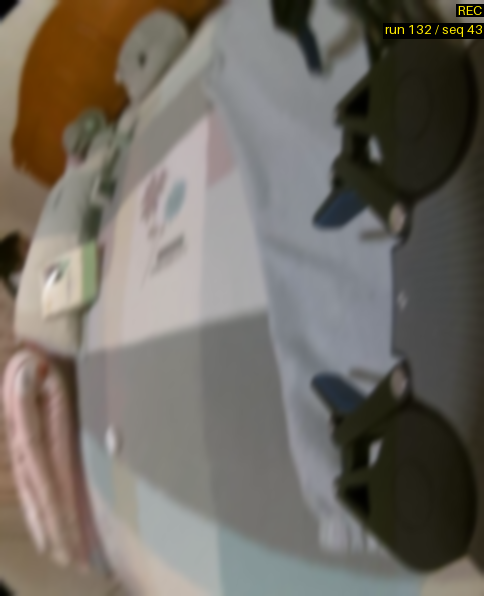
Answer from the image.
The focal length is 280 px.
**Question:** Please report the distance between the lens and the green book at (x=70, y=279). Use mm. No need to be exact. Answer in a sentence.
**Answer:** The estimated depth of the green book at (x=70, y=279) from the camera is 657 mm.

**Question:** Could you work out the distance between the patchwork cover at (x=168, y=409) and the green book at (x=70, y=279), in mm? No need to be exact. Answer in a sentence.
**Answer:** As the crow flies, the patchwork cover at (x=168, y=409) to the green book at (x=70, y=279) is 552 mm.

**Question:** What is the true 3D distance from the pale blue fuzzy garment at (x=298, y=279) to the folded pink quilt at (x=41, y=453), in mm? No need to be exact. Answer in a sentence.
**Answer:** Going straight from the pale blue fuzzy garment at (x=298, y=279) to the folded pink quilt at (x=41, y=453) covers 950 mm.

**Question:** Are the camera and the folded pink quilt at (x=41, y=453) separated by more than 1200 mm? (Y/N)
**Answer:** N

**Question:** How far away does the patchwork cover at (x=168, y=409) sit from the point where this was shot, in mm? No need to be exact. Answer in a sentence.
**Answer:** From the viewpoint of this photo, the patchwork cover at (x=168, y=409) is 331 mm away.

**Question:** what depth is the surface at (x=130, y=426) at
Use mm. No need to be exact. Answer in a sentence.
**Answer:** Looking through the camera, the surface at (x=130, y=426) is about 416 mm away.

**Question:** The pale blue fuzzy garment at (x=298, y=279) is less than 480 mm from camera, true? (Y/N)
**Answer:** Y

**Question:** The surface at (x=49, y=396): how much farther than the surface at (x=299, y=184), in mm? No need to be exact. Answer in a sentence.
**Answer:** The range offset of the surface at (x=49, y=396) beyond the surface at (x=299, y=184) is 446 mm.

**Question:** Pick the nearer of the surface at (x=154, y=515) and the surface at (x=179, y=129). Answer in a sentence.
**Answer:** Between the surface at (x=154, y=515) and the surface at (x=179, y=129), the lens is nearest to the surface at (x=154, y=515).

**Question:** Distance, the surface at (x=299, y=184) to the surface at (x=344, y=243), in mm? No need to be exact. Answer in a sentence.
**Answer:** A straight line from the surface at (x=299, y=184) to the surface at (x=344, y=243) would be 75 mm long.

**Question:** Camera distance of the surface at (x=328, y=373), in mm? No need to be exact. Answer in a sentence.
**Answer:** Seen from the camera, the surface at (x=328, y=373) lies at a depth of 184 mm.

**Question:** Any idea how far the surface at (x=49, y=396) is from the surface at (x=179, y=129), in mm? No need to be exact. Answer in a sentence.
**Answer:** Going straight from the surface at (x=49, y=396) to the surface at (x=179, y=129) covers 843 mm.

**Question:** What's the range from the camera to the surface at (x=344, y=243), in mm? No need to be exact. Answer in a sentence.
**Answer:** The range from the camera to the surface at (x=344, y=243) is 190 mm.

